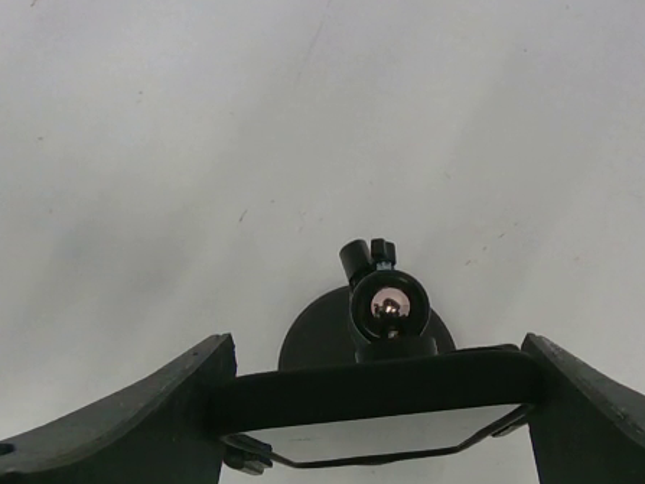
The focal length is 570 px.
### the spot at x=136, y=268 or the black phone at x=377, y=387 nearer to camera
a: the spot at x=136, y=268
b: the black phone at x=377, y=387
b: the black phone at x=377, y=387

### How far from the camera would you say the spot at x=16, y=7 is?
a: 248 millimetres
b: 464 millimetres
b: 464 millimetres

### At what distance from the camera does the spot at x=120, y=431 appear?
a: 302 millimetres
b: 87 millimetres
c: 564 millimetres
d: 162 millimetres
b: 87 millimetres

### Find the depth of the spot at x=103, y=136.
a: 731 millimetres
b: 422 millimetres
b: 422 millimetres

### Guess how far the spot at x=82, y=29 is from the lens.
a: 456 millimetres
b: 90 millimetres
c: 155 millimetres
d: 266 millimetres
a: 456 millimetres

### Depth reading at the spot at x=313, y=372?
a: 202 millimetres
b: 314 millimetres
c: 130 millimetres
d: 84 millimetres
c: 130 millimetres

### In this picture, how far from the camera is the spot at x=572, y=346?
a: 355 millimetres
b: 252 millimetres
a: 355 millimetres

